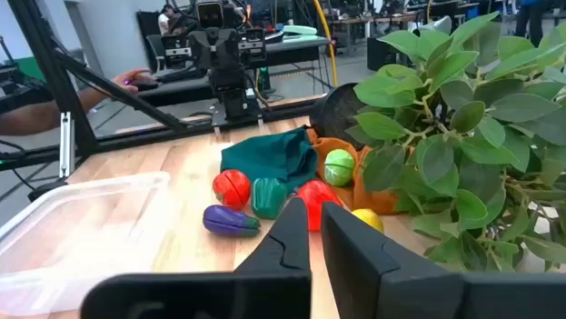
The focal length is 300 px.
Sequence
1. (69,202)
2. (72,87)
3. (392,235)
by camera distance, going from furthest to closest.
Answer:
(72,87) > (69,202) > (392,235)

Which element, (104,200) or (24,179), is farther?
(24,179)

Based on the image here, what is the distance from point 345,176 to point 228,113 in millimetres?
415

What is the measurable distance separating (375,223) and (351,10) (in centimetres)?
575.8

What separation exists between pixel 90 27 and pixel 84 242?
5.40 m

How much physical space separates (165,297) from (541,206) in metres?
0.32

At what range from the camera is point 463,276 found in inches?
1.43

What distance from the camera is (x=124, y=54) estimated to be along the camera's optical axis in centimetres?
483.9

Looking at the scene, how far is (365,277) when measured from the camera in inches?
2.45

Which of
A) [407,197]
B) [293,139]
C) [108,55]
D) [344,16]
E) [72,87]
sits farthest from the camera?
[344,16]

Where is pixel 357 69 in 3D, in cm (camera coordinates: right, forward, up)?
(114.6, 456.6, 138.0)

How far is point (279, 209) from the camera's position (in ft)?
1.26

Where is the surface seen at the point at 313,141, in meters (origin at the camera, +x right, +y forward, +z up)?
(0.054, 0.521, 0.032)

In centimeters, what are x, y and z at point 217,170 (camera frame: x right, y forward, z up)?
(-11.8, 53.6, -2.0)

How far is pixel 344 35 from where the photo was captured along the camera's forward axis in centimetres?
531.3

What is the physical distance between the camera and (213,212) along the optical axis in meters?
0.37

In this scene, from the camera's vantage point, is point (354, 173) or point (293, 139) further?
point (293, 139)

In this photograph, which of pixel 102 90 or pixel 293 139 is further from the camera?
pixel 102 90

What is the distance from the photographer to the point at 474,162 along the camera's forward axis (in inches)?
8.00

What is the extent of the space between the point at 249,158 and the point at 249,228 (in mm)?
183

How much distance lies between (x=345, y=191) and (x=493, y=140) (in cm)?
23.7

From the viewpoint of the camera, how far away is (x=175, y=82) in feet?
3.53

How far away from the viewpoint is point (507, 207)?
238 millimetres
